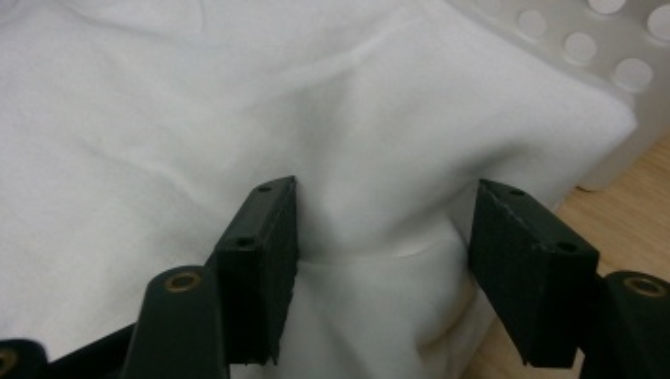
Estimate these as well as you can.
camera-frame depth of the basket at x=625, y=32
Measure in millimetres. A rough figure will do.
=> 110 millimeters
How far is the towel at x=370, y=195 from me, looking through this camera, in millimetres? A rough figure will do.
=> 114 millimeters
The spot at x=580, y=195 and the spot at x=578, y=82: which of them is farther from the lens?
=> the spot at x=580, y=195
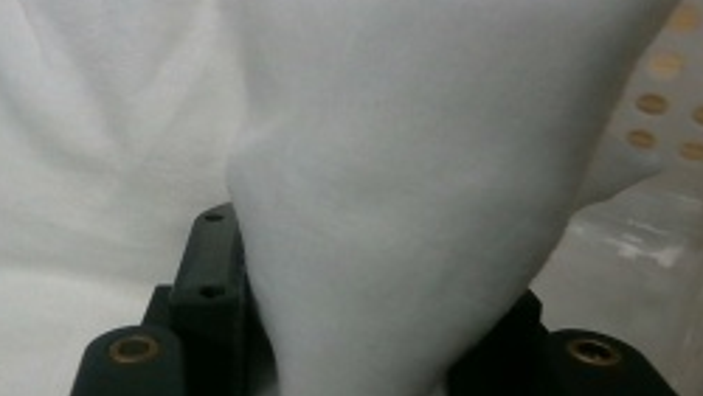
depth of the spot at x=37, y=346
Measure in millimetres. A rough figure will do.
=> 106 millimeters
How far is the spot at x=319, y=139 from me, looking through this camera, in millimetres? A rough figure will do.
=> 71 millimeters
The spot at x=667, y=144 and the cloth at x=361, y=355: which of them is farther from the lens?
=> the spot at x=667, y=144
